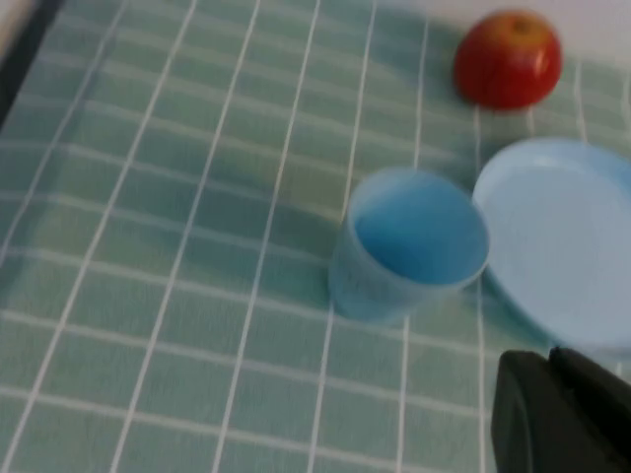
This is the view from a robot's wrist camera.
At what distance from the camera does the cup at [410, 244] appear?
Approximately 0.377 m.
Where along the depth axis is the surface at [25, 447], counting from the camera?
Estimated at 0.301 m.
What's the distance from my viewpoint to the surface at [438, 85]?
0.529 m, roughly.
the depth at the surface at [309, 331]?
It's about 0.369 m away.
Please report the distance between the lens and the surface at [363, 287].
Close to 0.330 m.
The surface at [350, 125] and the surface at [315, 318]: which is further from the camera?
I think the surface at [350, 125].
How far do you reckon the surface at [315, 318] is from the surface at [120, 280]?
I get 0.120 m.
